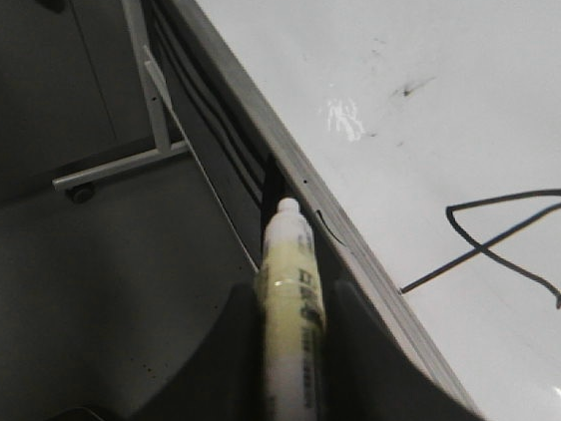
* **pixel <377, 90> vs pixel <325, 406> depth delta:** 8.9 in.
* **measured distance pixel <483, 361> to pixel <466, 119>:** 5.3 in.
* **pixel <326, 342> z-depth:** 4.0 in.
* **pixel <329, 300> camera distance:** 4.2 in.
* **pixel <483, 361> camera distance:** 10.2 in.
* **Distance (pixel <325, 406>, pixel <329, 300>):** 0.8 in.
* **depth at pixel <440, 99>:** 11.6 in.
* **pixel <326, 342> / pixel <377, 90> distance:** 9.9 in.
